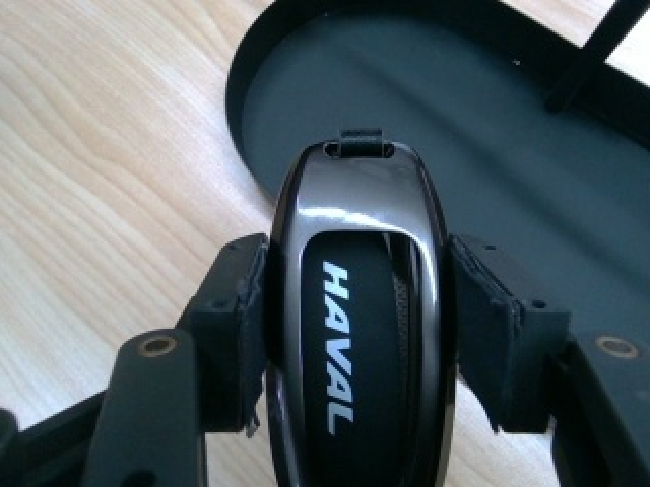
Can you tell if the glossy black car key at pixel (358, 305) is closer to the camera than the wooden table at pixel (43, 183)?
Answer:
yes
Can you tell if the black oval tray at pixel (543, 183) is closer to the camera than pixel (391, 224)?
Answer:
no
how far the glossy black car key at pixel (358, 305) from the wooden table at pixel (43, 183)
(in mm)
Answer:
243 millimeters
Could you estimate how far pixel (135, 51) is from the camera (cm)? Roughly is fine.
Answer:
27 centimeters
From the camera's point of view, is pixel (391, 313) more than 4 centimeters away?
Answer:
yes
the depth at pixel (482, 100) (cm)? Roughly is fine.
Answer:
24 centimeters
